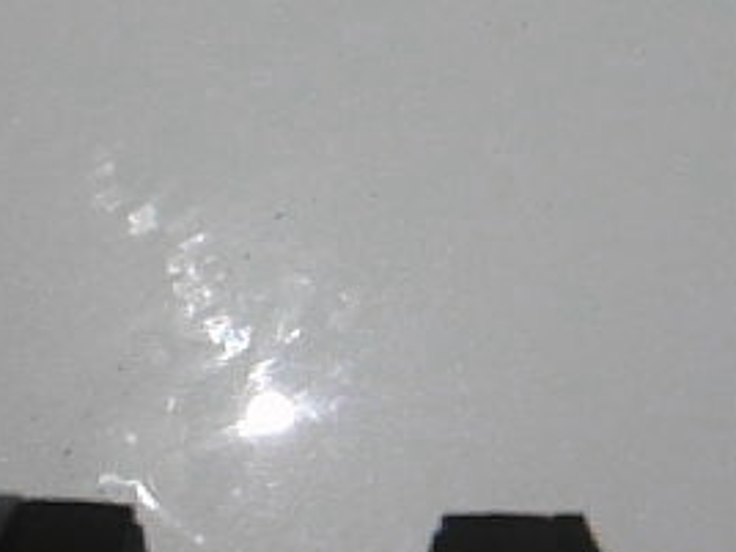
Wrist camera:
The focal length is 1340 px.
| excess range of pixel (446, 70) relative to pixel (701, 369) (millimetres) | 72 |
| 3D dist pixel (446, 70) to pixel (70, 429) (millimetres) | 176 |
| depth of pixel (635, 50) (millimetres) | 457 |
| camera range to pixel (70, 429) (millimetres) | 374 |
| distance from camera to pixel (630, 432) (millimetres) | 370 |
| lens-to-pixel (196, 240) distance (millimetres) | 413 |
